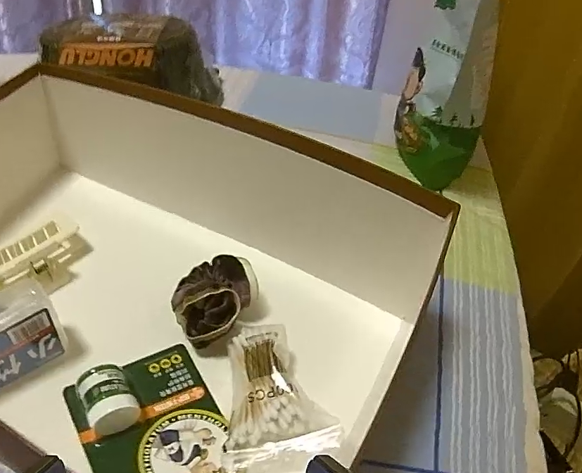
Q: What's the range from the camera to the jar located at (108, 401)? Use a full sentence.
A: The image puts the jar located at (108, 401) at a depth of 27.7 centimetres.
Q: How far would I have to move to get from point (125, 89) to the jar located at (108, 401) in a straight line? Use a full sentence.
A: Taking depth into account, point (125, 89) and the jar located at (108, 401) are 22.8 centimetres apart.
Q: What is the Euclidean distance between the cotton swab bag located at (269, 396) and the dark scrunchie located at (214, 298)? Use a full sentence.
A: In the real scene, the cotton swab bag located at (269, 396) and the dark scrunchie located at (214, 298) are separated by 7.6 centimetres, point to point.
